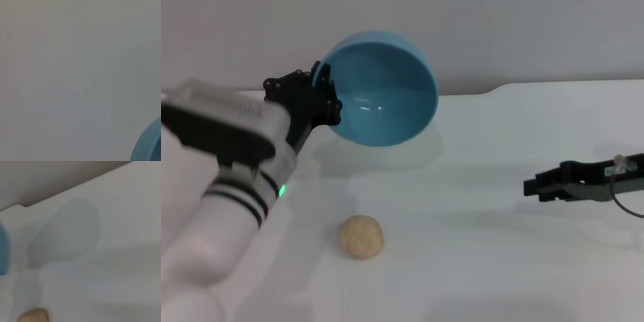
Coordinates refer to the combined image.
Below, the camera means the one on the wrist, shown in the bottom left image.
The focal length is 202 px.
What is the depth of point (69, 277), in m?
0.370
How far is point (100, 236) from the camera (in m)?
0.353
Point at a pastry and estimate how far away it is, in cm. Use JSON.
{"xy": [32, 315], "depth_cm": 36.9}
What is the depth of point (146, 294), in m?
0.274
